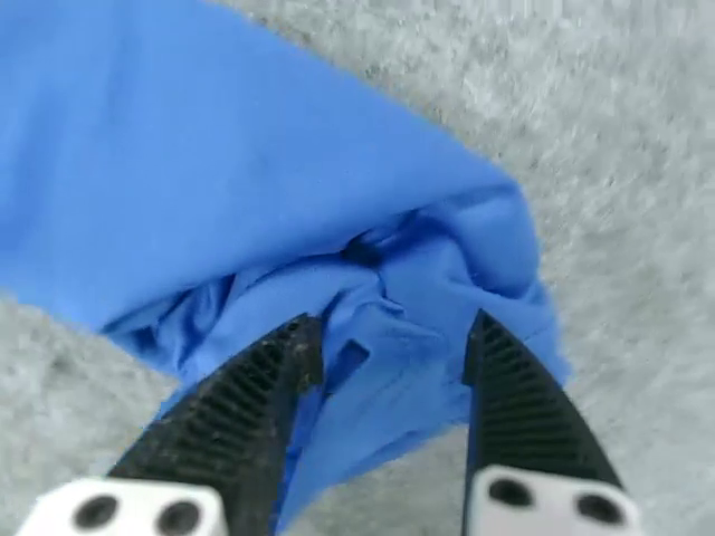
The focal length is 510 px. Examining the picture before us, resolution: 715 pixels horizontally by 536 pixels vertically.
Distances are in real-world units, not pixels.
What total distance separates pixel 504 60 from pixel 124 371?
181 mm

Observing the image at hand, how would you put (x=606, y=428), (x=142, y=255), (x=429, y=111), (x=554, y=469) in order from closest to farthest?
(x=554, y=469)
(x=142, y=255)
(x=429, y=111)
(x=606, y=428)

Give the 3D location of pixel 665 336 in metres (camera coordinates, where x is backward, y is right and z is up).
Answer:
(-0.224, 0.138, -0.033)

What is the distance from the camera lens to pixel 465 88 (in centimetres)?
18.7

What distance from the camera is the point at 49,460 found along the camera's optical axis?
191mm

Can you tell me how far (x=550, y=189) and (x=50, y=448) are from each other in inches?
8.45

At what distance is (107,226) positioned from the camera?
0.142 m

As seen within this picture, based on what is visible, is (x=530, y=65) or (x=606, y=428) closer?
(x=530, y=65)

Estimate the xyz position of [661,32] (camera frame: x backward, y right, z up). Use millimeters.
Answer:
(-194, 119, 88)

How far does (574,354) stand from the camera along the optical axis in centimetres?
21.9

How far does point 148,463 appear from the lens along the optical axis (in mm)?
83

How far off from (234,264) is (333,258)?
2.8cm

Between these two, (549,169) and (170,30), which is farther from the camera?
(549,169)

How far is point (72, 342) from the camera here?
0.602 ft

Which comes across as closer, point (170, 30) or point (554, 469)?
point (554, 469)

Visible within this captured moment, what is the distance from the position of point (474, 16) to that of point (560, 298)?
116mm

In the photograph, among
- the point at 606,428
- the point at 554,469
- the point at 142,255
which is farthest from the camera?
the point at 606,428

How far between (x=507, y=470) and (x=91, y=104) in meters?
0.140

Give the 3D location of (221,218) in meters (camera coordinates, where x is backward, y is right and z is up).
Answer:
(-0.141, -0.036, 0.012)

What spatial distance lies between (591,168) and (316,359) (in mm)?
141

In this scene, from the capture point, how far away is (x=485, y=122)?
19.1 centimetres

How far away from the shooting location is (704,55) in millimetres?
199

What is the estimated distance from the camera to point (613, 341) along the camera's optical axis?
0.220 metres
